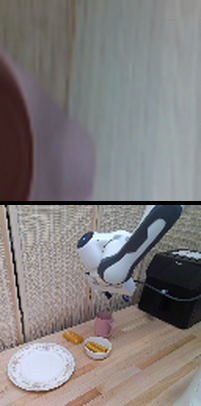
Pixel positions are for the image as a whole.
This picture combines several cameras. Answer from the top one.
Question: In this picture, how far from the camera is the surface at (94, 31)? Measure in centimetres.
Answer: Approximately 27.6 cm

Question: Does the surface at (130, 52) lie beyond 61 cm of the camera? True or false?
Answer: False

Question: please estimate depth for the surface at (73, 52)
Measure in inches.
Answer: Approximately 10.8 in

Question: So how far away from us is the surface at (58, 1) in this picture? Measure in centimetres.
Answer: Approximately 27.5 cm

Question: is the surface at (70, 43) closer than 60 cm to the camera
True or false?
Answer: True

